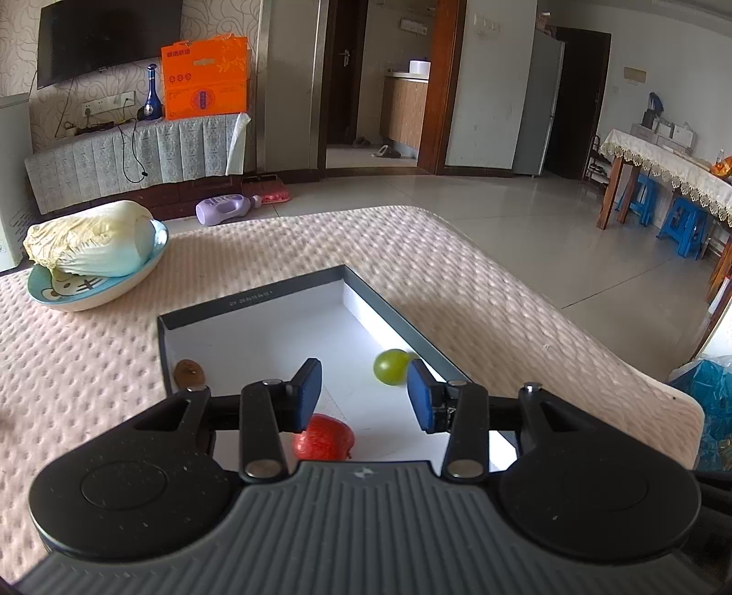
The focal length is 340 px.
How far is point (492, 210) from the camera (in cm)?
210.1
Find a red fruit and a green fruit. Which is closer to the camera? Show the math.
Red fruit: pixel (325, 437), depth ≈ 17.6 cm
Green fruit: pixel (391, 366), depth ≈ 23.8 cm
Comparison: 17.6 < 23.8
Closer to the camera: red fruit
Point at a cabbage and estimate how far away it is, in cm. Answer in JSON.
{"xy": [92, 243], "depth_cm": 28.0}
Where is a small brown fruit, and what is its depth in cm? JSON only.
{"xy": [189, 373], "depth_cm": 21.6}
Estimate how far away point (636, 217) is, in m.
2.571
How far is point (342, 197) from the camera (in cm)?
199.5
